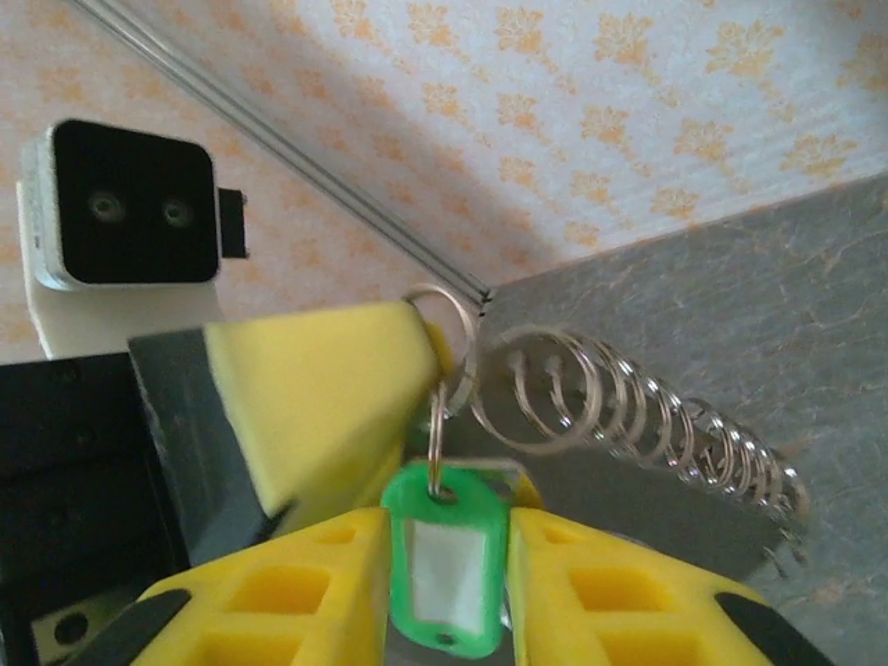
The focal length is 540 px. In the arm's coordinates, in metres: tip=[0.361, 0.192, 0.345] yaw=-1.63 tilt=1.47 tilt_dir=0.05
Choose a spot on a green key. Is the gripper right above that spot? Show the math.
Green key: pixel (451, 534)
Spot straight below the gripper: (451, 532)
Offset right in the image ≈ 0.002 m
Offset up in the image ≈ -0.002 m
Image right, in the arm's axes = (cos(yaw), sin(yaw)) = (cos(-1.63), sin(-1.63)) = (-0.059, -0.998)
Image up, in the arm's axes = (-sin(yaw), cos(yaw)) = (0.998, -0.059)
Move = offset right · image right + offset up · image up = 0.002 · (-0.059, -0.998) + (-0.002) · (0.998, -0.059) = (-0.002, -0.002) m
Goal = tip + move = (0.361, 0.192) + (-0.002, -0.002) = (0.359, 0.190) m
Distance to move = √((-0.002)² + (-0.002)²) = 0.003 m
Lined up (within 0.02 m)? 0.003 < 0.02, so yes
